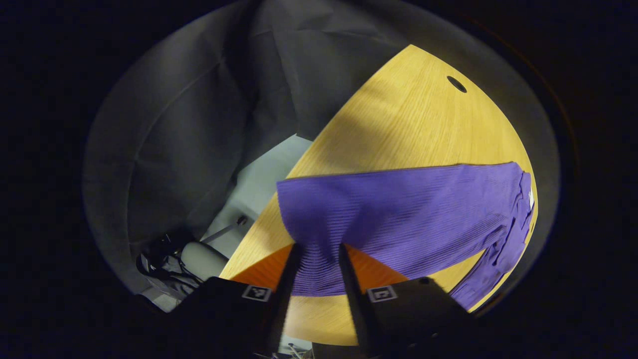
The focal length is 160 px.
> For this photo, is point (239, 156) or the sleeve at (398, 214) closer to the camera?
The sleeve at (398, 214)
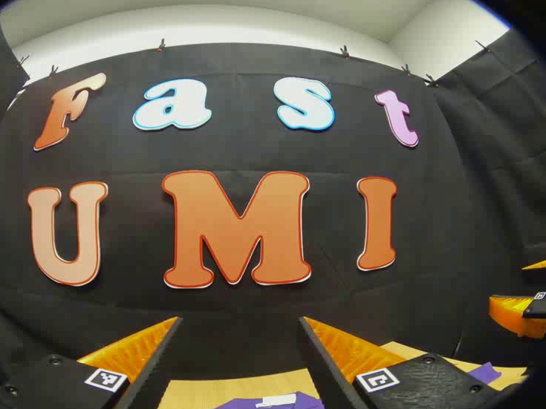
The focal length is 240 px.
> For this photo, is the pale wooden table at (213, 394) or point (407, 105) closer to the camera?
The pale wooden table at (213, 394)
